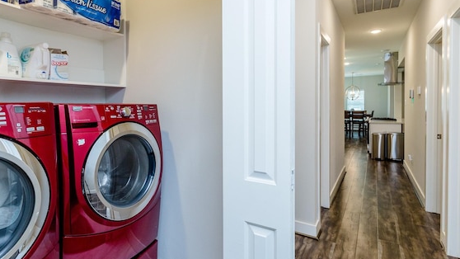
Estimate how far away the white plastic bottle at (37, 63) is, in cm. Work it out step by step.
Opposite edges: (37, 44), (37, 79)
Real size ≈ 20.6 cm
Size in the image = 79 − 44 = 35 px
Focal length ≈ 280 px
Distance from the camera = focal length × real size / size in the image = 280 × 20.6 / 35 = 164.8 cm
